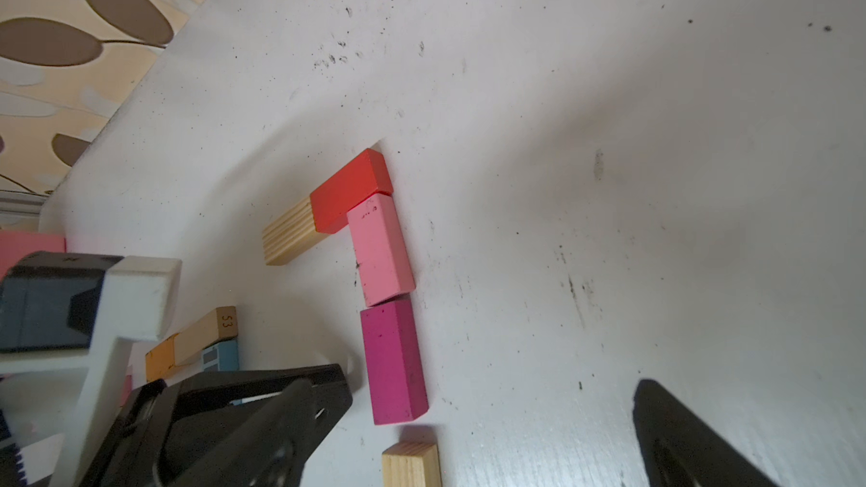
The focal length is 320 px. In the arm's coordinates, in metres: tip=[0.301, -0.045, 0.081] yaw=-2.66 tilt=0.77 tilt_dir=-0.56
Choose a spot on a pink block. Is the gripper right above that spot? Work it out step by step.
Pink block: at (390, 336)
Spot straight below the gripper: (539, 351)
Offset right in the image ≈ -0.083 m
Offset up in the image ≈ 0.003 m
Image right, in the arm's axes = (cos(yaw), sin(yaw)) = (cos(-2.66), sin(-2.66)) = (-0.886, -0.463)
Image up, in the arm's axes = (-sin(yaw), cos(yaw)) = (0.463, -0.886)
Move = offset right · image right + offset up · image up = -0.083 · (-0.886, -0.463) + 0.003 · (0.463, -0.886) = (0.075, 0.036) m
New position = tip + move = (0.301, -0.045) + (0.075, 0.036) = (0.376, -0.009) m
Length of the move = √(0.075² + 0.036²) = 0.083 m
Lined up (within 0.02 m)? 0.083 ≥ 0.02, so no
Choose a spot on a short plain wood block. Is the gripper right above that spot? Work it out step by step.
Short plain wood block: at (290, 234)
Spot straight below the gripper: (539, 351)
Offset right in the image ≈ -0.182 m
Offset up in the image ≈ 0.065 m
Image right, in the arm's axes = (cos(yaw), sin(yaw)) = (cos(-2.66), sin(-2.66)) = (-0.886, -0.463)
Image up, in the arm's axes = (-sin(yaw), cos(yaw)) = (0.463, -0.886)
Move = offset right · image right + offset up · image up = -0.182 · (-0.886, -0.463) + 0.065 · (0.463, -0.886) = (0.191, 0.027) m
New position = tip + move = (0.301, -0.045) + (0.191, 0.027) = (0.492, -0.018) m
Length of the move = √(0.191² + 0.027²) = 0.193 m
Lined up (within 0.02 m)? 0.193 ≥ 0.02, so no
